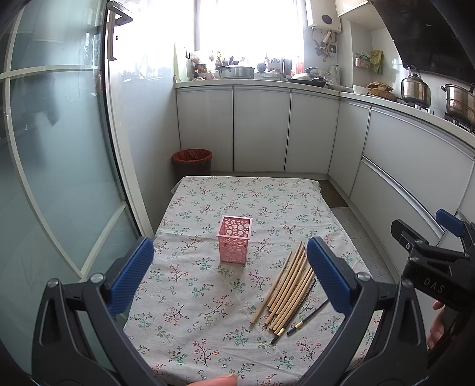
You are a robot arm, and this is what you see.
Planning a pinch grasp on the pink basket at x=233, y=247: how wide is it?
6.8 cm or so.
